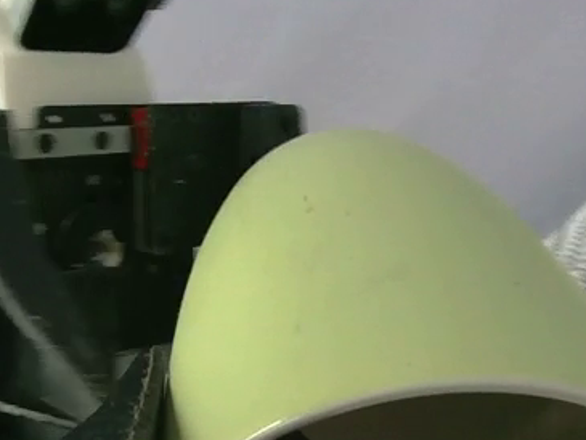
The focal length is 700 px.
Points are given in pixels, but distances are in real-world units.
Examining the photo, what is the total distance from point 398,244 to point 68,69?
158 mm

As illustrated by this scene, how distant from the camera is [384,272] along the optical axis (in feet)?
0.323

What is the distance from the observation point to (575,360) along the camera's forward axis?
8.8 centimetres

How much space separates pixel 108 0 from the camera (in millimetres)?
215

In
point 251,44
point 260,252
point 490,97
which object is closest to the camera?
point 260,252

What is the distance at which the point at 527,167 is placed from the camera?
2.078 feet

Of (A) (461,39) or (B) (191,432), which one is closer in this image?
(B) (191,432)

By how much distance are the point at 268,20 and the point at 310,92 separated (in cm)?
6.7

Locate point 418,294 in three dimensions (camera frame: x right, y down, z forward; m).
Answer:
(0.016, 0.010, 0.094)

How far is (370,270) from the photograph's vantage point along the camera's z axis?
0.099 meters

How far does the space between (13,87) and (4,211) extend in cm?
5.7

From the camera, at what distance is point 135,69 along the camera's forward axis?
0.789 feet

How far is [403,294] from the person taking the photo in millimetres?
94

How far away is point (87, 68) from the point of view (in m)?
0.229

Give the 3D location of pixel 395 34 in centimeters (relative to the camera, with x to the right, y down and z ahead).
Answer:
(7.8, -14.5, 58.1)

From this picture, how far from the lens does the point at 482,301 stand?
0.094 meters

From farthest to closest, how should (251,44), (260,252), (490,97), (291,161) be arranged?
1. (490,97)
2. (251,44)
3. (291,161)
4. (260,252)

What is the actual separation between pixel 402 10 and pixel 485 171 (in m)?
0.157

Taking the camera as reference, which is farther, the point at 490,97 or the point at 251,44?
the point at 490,97

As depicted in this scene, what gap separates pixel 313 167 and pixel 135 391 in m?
0.053

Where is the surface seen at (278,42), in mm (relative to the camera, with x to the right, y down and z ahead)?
(-14, -141, 572)

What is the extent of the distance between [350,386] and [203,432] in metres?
0.022

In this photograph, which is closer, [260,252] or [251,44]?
[260,252]
